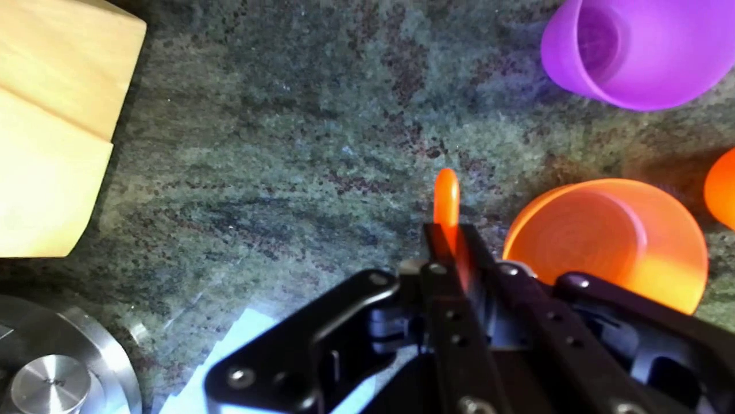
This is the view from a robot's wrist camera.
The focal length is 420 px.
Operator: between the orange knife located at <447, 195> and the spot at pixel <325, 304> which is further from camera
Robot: Of the orange knife located at <447, 195> and the spot at pixel <325, 304>, the more distant from the viewpoint is the orange knife located at <447, 195>.
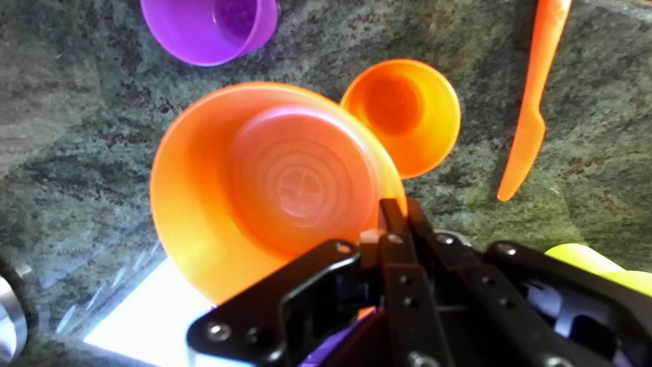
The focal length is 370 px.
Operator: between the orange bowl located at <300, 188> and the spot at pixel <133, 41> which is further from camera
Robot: Of the orange bowl located at <300, 188> and the spot at pixel <133, 41>, the more distant from the viewpoint is the spot at pixel <133, 41>.
